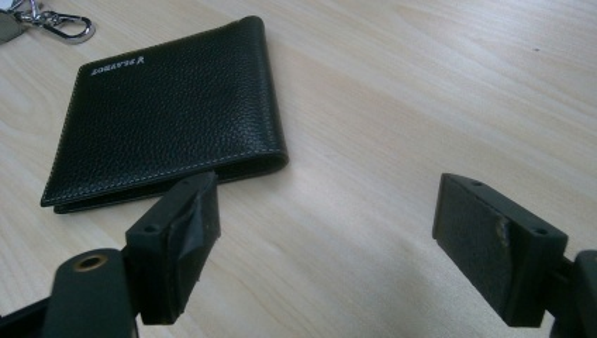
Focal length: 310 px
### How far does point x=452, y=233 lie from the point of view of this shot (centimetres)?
approx. 8.9 centimetres

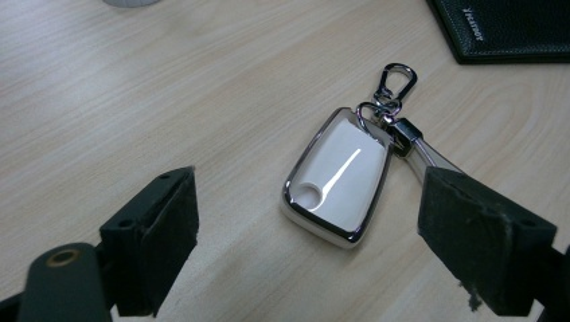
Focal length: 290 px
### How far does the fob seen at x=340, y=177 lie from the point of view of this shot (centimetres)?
approx. 13.7 centimetres

